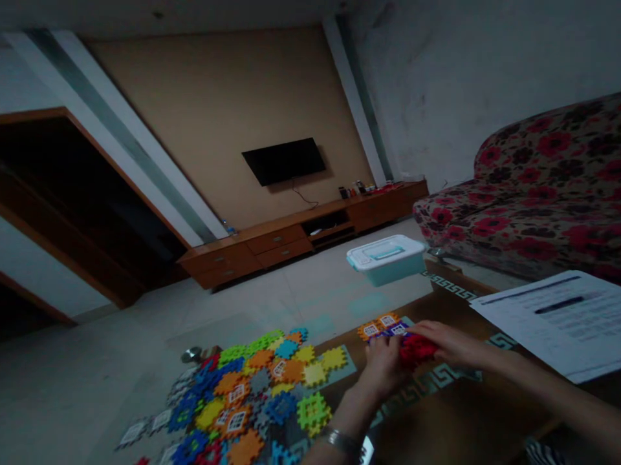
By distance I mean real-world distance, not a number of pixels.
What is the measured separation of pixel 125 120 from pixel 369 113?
2.075 meters

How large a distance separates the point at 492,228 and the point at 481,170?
2.626ft

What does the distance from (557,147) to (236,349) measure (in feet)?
6.064

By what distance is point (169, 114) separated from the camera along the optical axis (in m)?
1.839

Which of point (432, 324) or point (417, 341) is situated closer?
point (432, 324)

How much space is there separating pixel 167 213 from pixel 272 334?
201.3cm

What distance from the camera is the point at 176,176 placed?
1944 millimetres

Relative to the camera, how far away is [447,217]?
1.078m

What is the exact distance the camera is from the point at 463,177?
1829 mm

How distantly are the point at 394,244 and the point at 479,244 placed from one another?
630 millimetres

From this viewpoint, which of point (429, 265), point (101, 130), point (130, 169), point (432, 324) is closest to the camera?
point (432, 324)

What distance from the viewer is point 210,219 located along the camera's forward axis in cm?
218.7

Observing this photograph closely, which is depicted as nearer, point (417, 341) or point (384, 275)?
point (417, 341)

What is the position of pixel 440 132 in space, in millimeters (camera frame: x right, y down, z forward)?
(1229, -1262, 1757)

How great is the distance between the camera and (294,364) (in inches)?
19.51

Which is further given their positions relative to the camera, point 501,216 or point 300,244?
point 300,244

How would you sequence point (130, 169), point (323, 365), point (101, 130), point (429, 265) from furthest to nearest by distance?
point (130, 169)
point (101, 130)
point (429, 265)
point (323, 365)

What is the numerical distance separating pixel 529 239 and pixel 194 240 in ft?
8.223

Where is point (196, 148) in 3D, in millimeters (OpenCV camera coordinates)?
(-1005, -1003, 1961)

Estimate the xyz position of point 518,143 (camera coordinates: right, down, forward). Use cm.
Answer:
(122.9, -70.3, 104.0)

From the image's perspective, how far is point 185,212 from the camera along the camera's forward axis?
2081 mm

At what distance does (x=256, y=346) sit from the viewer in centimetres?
59.9

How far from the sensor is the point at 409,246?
66.8 centimetres
